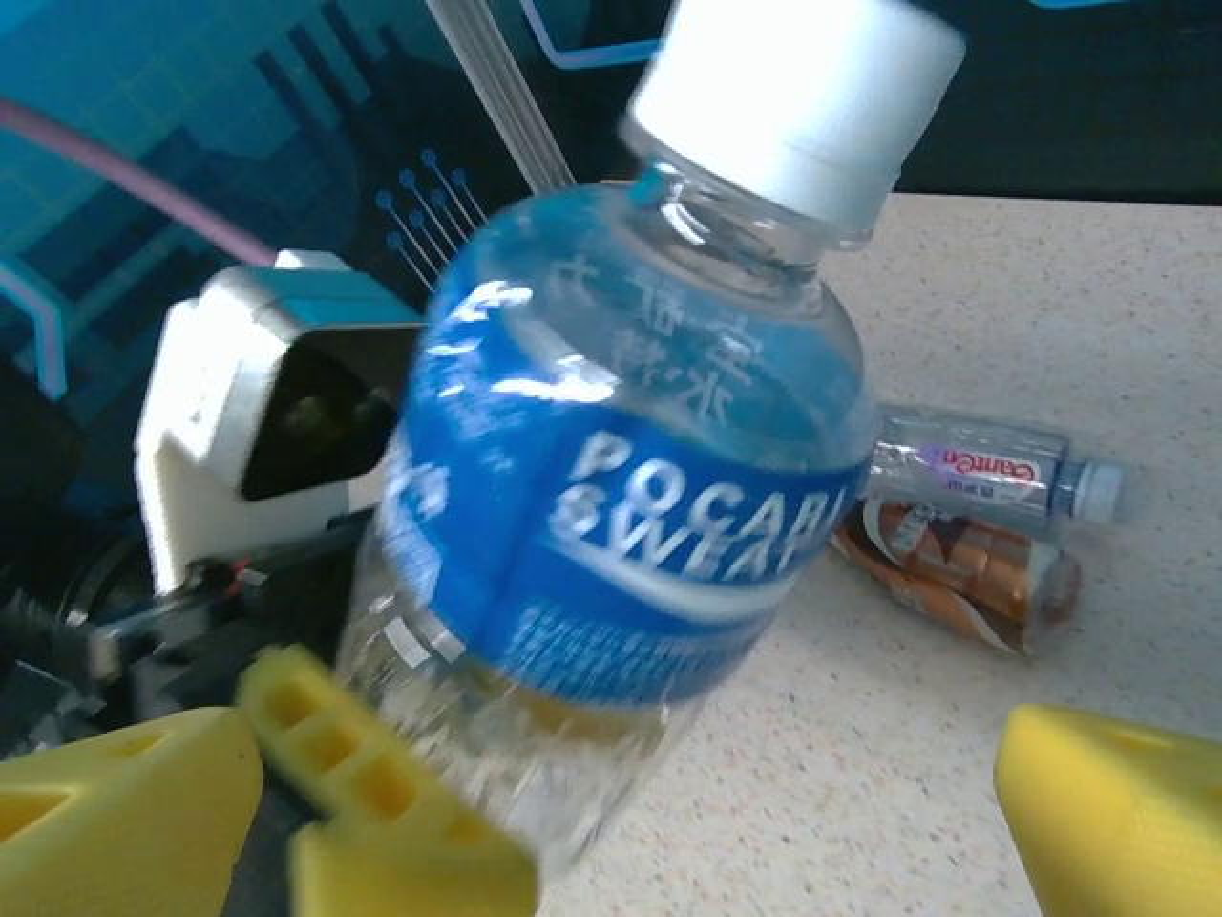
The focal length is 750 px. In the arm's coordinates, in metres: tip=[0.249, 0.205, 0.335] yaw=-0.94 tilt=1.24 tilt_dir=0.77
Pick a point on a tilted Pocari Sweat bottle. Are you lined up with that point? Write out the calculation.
Tilted Pocari Sweat bottle: at (631, 514)
Where the gripper would land if it went straight down: below the picture
Error right in the picture ≈ 0.010 m
Error up in the picture ≈ 0.019 m
Picture right, in the arm's axes = (cos(yaw), sin(yaw)) = (cos(-0.94), sin(-0.94)) = (0.590, -0.808)
Picture up, in the arm's axes = (-sin(yaw), cos(yaw)) = (0.808, 0.590)
Move = error right × picture right + error up × picture up = 0.010 × (0.590, -0.808) + 0.019 × (0.808, 0.590) = (0.021, 0.003) m
Target = tip + move = (0.249, 0.205) + (0.021, 0.003) = (0.270, 0.208) m
Distance to move = √(0.021² + 0.003²) = 0.021 m
Lined up (within 0.02 m)? 0.021 ≥ 0.02, so no
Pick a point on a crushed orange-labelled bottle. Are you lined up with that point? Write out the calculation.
Crushed orange-labelled bottle: at (963, 568)
Where the gripper would land if it went straight down: below the picture
Error right in the picture ≈ 0.075 m
Error up in the picture ≈ 0.173 m
Picture right, in the arm's axes = (cos(yaw), sin(yaw)) = (cos(-0.94), sin(-0.94)) = (0.590, -0.808)
Picture up, in the arm's axes = (-sin(yaw), cos(yaw)) = (0.808, 0.590)
Move = error right × picture right + error up × picture up = 0.075 × (0.590, -0.808) + 0.173 × (0.808, 0.590) = (0.184, 0.041) m
Target = tip + move = (0.249, 0.205) + (0.184, 0.041) = (0.433, 0.246) m
Distance to move = √(0.184² + 0.041²) = 0.189 m
Lined up (within 0.02 m)? 0.189 ≥ 0.02, so no
